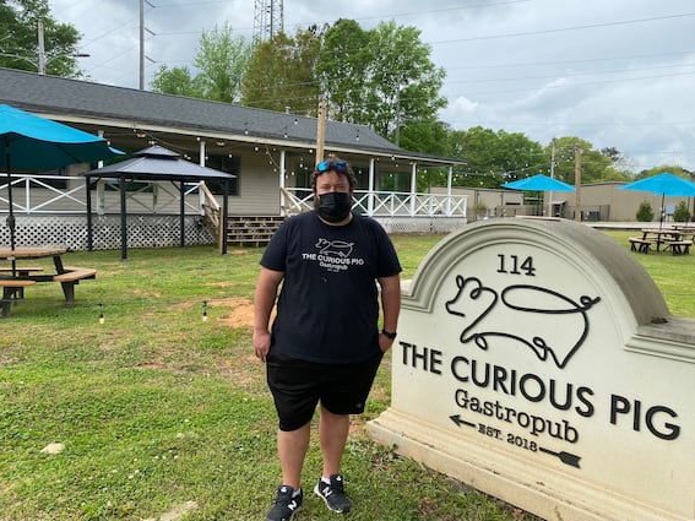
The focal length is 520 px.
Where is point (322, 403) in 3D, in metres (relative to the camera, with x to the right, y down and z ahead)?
(-0.11, 0.65, 2.38)

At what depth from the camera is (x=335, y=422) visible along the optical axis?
7.85 ft

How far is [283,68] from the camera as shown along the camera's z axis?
40.5 m

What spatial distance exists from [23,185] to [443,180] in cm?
4778

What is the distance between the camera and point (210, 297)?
723 centimetres

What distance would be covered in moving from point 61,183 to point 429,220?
41.5ft

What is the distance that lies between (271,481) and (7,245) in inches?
456

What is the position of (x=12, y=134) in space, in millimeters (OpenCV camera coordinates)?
(-3888, -1468, 6051)

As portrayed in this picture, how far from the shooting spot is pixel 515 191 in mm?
53633

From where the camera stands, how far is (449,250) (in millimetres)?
2677

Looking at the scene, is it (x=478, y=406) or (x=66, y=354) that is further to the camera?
(x=66, y=354)

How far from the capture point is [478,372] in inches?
104

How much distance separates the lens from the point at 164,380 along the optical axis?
4.01 meters

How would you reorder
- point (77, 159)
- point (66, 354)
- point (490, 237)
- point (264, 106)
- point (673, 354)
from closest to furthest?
point (673, 354) → point (490, 237) → point (66, 354) → point (77, 159) → point (264, 106)

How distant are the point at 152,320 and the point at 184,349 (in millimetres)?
1216

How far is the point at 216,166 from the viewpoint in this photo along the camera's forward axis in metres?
18.2

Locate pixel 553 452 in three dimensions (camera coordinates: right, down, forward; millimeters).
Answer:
(938, 877, 2389)

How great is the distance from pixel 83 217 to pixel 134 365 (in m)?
9.78

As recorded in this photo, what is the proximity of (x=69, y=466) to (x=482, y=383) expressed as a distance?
7.08ft

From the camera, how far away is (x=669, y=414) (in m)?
2.05

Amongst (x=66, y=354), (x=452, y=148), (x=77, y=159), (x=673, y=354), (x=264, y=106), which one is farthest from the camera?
(x=452, y=148)

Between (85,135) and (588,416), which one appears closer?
(588,416)

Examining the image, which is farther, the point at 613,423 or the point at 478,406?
the point at 478,406
